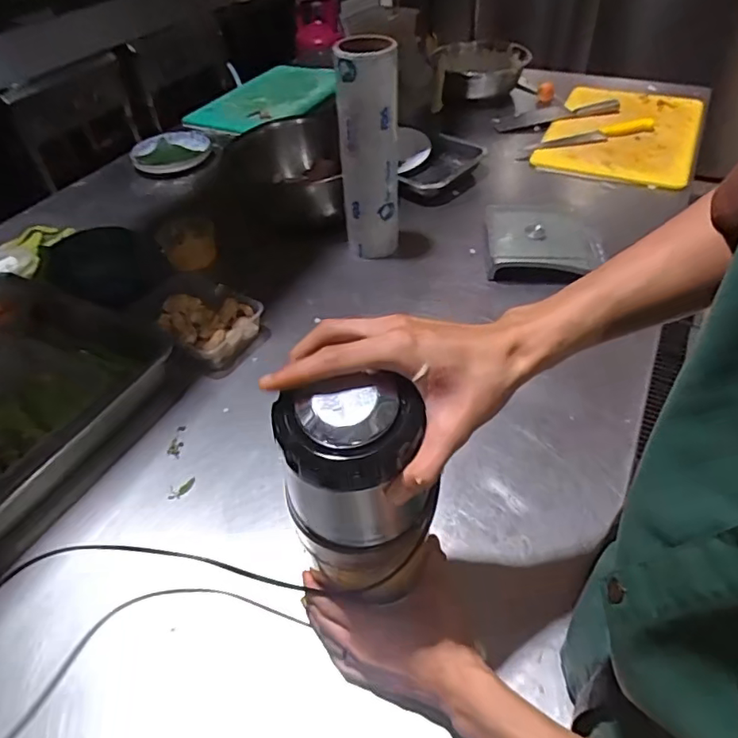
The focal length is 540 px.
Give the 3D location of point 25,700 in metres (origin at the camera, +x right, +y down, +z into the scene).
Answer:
(-0.303, 0.292, 0.475)

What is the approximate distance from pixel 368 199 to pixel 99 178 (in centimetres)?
69.3

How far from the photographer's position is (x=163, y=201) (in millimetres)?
1115

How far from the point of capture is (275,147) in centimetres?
106.0

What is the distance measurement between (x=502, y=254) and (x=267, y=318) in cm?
38.2

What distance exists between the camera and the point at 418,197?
3.409 feet

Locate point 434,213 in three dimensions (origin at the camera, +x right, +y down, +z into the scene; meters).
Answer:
(0.130, -0.311, 1.072)

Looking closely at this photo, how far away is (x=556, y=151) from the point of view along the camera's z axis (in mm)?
1161

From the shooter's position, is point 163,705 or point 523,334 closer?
point 523,334

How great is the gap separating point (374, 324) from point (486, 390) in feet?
0.275

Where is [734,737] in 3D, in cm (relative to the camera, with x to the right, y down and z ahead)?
(18.2, 18.4, 26.8)

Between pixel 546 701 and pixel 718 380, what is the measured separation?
1.139 feet

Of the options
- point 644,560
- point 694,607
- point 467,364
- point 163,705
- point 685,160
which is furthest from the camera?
point 685,160

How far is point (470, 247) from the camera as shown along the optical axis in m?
0.919

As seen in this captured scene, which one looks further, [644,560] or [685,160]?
[685,160]

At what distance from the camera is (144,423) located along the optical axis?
675 mm

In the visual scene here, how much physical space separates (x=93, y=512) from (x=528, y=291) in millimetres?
668

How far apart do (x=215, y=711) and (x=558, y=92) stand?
1484mm

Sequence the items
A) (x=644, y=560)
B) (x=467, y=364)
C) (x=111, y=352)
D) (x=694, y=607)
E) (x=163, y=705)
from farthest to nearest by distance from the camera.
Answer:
1. (x=111, y=352)
2. (x=163, y=705)
3. (x=467, y=364)
4. (x=644, y=560)
5. (x=694, y=607)

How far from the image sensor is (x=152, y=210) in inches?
44.22

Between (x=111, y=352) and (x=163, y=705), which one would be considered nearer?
(x=163, y=705)

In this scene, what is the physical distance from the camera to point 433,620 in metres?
0.438

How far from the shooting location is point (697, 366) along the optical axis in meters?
0.258
